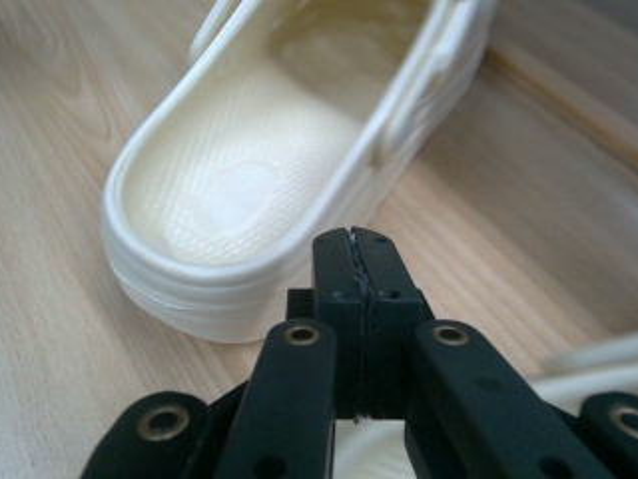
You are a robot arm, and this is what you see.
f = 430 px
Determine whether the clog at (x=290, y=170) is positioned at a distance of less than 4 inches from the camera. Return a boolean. false
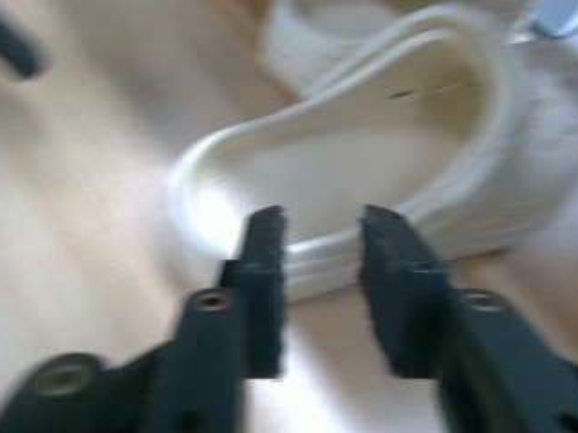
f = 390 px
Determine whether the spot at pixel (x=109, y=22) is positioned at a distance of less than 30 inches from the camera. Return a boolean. true
